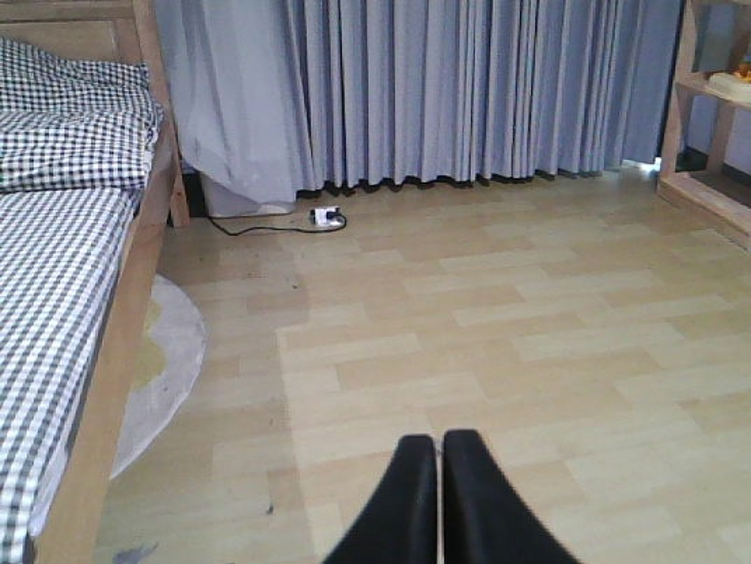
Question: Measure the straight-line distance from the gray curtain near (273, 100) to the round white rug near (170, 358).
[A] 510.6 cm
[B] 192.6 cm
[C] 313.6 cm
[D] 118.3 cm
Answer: D

